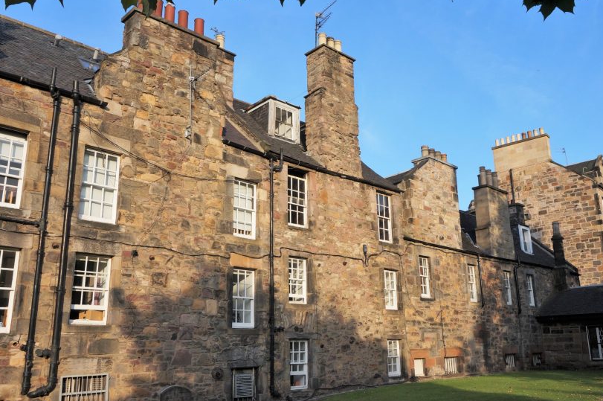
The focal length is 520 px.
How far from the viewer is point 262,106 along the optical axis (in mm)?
20330

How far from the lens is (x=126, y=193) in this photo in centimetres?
1371

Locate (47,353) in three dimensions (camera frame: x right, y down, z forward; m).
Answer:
(-5.48, 3.31, 11.58)

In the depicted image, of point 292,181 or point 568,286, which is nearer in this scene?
point 292,181

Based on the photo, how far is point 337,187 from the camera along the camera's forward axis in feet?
62.4

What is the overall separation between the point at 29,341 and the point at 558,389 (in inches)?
553

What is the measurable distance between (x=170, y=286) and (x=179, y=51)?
6918 mm

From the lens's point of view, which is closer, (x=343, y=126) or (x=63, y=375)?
(x=63, y=375)

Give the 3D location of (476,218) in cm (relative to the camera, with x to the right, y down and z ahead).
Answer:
(904, 92, 2670)

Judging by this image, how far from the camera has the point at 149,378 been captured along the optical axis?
1305 centimetres

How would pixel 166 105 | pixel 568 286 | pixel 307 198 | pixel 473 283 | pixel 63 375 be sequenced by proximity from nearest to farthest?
pixel 63 375 < pixel 166 105 < pixel 307 198 < pixel 473 283 < pixel 568 286

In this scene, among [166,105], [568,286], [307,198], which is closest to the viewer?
[166,105]

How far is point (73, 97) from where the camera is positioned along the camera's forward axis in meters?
13.3

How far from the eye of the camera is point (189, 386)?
1366 centimetres

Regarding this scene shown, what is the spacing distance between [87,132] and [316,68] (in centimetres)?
990

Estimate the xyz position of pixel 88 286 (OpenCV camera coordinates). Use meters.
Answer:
(-5.10, 2.07, 12.78)

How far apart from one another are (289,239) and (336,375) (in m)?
4.71

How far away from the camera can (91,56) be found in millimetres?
17214

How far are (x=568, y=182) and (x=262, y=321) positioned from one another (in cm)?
2632

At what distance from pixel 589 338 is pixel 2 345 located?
975 inches

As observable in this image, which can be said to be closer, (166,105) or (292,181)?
(166,105)

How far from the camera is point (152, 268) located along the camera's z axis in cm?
1369

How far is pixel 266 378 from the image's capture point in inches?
602
